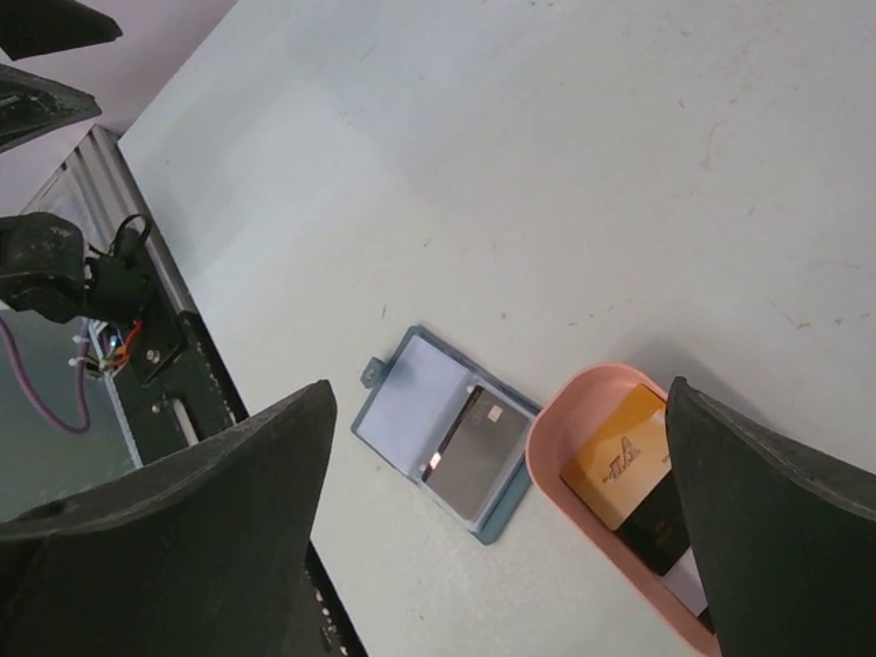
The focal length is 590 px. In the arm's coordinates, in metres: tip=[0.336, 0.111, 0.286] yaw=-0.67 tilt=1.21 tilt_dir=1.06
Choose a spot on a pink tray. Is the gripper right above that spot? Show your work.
Pink tray: at (594, 393)
Where the gripper would land: (664, 461)
Offset right in the picture ≈ -0.042 m
Offset up in the picture ≈ 0.047 m
Picture right, in the arm's axes = (cos(yaw), sin(yaw)) = (cos(-0.67), sin(-0.67)) = (0.784, -0.621)
Picture up, in the arm's axes = (-sin(yaw), cos(yaw)) = (0.621, 0.784)
Move = offset right × picture right + offset up × picture up = -0.042 × (0.784, -0.621) + 0.047 × (0.621, 0.784) = (-0.004, 0.063) m
Target = tip + move = (0.336, 0.111) + (-0.004, 0.063) = (0.332, 0.174) m
Length of the move = √((-0.004)² + 0.063²) = 0.063 m
Lined up (within 0.02 m)? 0.063 ≥ 0.02, so no
